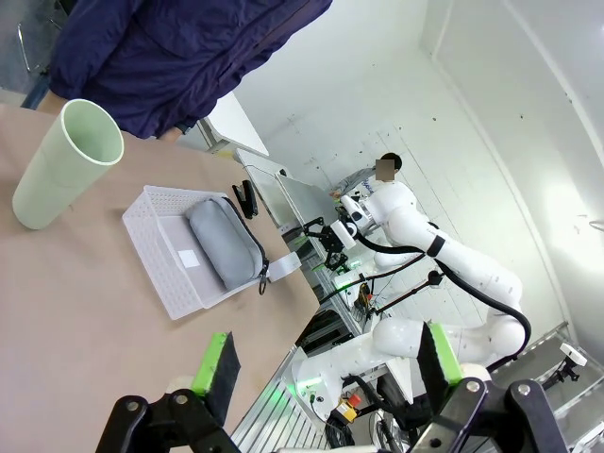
depth of the point at 380,76:
9.5 ft
distance from camera to the point at 537,167:
7.2 ft
the cup near 67,162 distance from lens:
0.9 ft
estimated depth of the point at 31,361:
0.8 ft
the point at 110,183 camera distance:
1.7 ft
